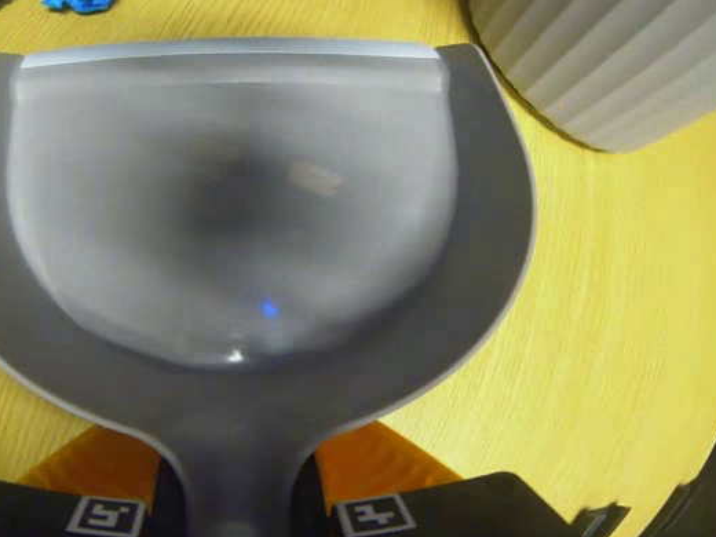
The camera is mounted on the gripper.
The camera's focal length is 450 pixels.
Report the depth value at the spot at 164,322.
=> 14.6 cm
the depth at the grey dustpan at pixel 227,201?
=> 15.7 cm
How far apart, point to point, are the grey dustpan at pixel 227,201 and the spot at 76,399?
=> 9.7 cm
